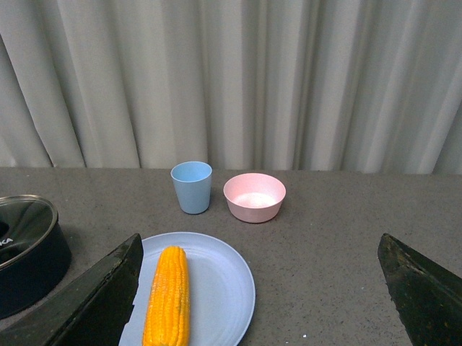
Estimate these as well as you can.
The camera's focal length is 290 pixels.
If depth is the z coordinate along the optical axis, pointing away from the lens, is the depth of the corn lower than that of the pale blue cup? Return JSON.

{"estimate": "yes"}

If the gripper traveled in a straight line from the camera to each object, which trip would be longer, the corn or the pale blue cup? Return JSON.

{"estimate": "the pale blue cup"}

